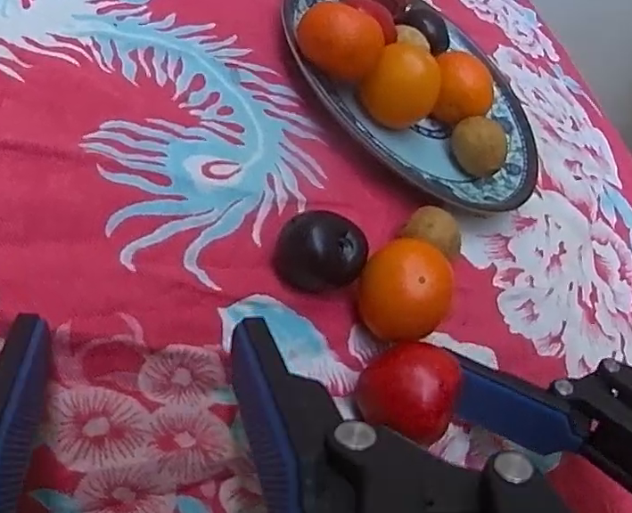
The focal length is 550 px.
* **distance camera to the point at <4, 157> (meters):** 0.14
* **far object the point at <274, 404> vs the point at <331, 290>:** point at <331, 290>
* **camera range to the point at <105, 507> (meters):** 0.11
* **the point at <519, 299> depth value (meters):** 0.22
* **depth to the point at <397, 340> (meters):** 0.16
